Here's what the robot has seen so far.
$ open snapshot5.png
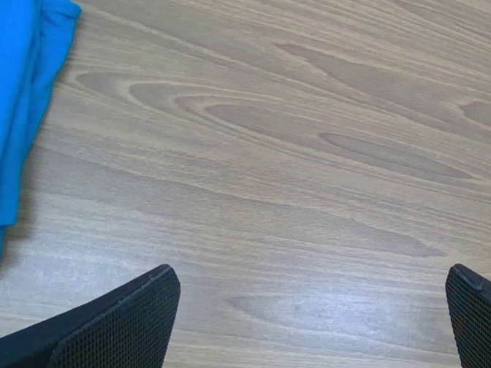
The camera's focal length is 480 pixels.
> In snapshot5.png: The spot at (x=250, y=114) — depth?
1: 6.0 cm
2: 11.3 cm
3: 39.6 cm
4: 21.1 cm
3
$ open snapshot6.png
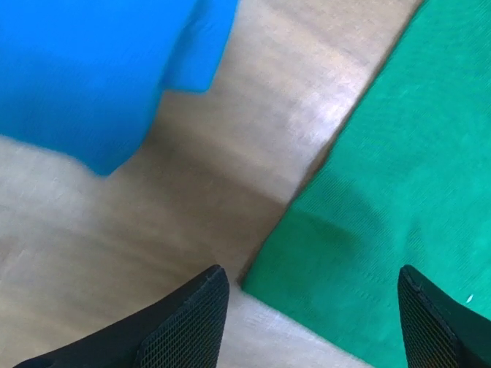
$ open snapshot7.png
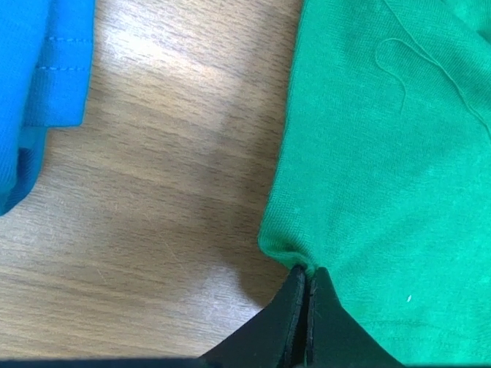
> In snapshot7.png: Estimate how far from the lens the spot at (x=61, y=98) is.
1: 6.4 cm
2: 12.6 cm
2
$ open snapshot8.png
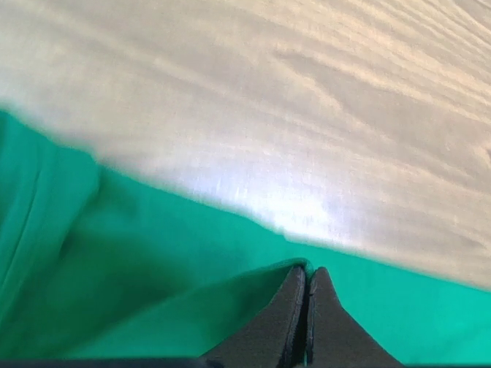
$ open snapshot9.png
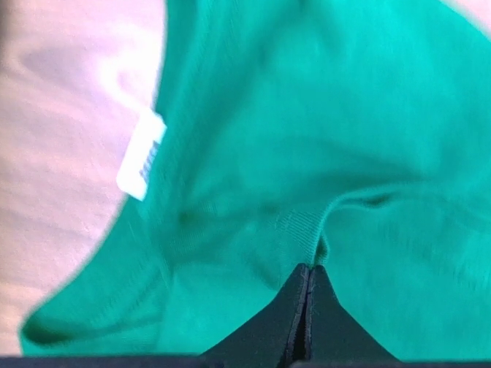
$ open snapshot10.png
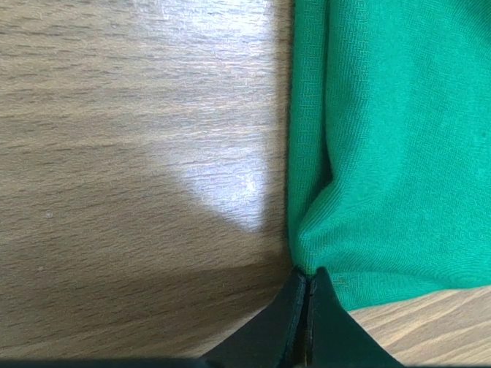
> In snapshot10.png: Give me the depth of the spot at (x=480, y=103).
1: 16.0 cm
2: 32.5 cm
1
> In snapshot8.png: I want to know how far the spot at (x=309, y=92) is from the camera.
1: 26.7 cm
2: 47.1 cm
1
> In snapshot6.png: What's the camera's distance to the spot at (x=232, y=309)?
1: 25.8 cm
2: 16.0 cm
2
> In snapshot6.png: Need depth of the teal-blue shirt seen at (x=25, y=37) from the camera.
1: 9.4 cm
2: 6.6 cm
1
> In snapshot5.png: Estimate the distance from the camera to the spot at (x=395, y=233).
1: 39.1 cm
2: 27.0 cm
1
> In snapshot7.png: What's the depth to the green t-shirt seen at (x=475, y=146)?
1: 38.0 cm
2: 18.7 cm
2
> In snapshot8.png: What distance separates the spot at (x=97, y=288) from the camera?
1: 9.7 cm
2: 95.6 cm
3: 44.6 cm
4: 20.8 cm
4
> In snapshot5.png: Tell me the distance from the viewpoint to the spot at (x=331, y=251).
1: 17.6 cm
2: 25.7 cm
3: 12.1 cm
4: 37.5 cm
4
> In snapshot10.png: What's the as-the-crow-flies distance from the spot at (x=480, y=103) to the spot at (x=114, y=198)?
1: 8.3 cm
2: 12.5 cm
2
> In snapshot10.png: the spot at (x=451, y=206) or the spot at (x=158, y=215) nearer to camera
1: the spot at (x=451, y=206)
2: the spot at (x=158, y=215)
2
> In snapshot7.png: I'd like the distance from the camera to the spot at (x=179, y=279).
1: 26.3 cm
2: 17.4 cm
2
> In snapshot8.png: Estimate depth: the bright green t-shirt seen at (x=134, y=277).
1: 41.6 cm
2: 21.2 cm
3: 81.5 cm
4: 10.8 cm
2
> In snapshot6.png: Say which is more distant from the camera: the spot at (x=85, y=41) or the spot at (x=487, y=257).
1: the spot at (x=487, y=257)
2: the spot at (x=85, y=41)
1
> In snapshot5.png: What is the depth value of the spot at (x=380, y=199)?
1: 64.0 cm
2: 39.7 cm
2
